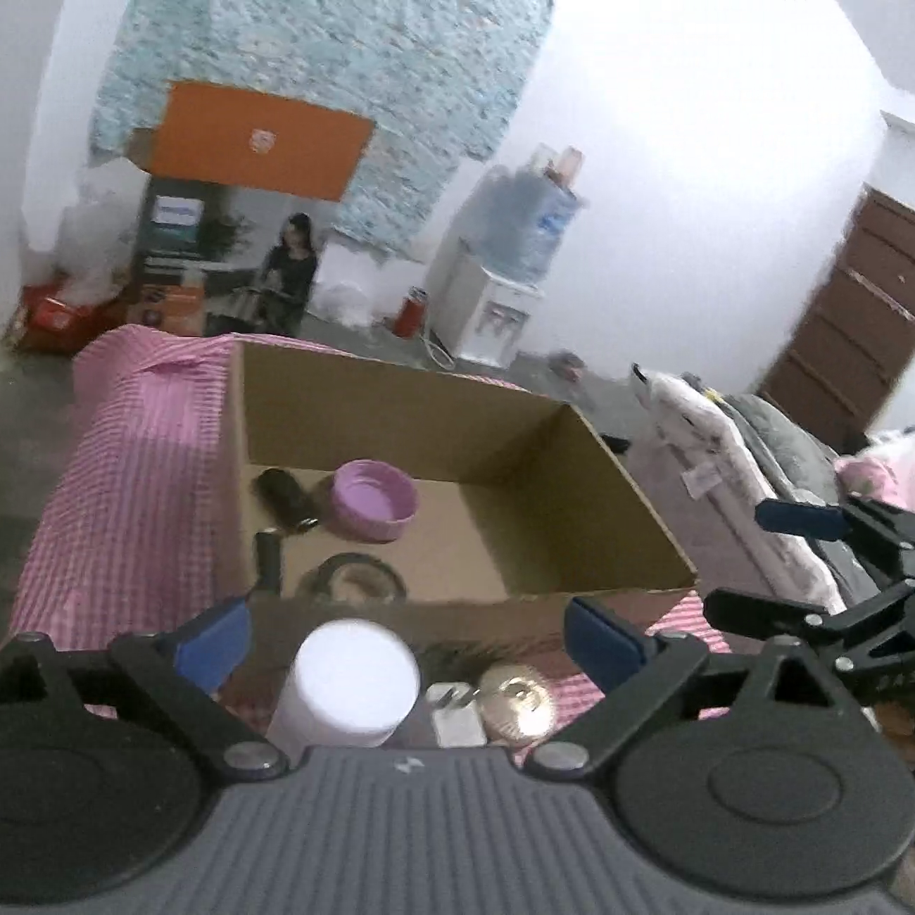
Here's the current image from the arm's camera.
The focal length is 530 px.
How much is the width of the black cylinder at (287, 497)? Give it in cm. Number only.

3.5

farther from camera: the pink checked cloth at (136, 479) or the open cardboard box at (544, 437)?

open cardboard box

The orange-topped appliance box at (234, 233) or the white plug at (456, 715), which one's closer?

white plug

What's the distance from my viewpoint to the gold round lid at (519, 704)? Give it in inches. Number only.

11.8

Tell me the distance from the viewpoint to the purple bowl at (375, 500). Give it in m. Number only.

0.446

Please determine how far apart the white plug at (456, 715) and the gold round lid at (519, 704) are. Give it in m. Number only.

0.047

